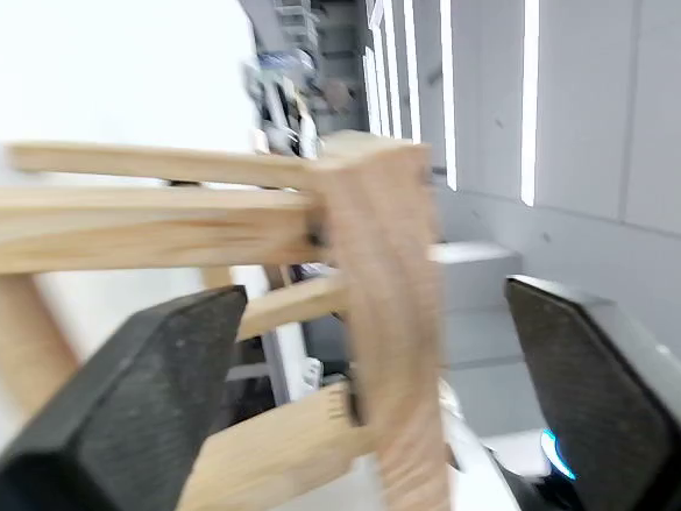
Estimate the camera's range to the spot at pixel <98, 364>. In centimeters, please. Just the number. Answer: 6
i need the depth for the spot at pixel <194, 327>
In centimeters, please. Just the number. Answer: 7
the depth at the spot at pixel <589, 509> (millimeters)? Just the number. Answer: 60
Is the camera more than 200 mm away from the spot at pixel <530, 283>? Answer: Nope
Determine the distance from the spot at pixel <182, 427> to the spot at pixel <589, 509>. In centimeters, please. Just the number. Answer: 8
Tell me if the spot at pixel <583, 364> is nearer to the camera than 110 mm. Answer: Yep
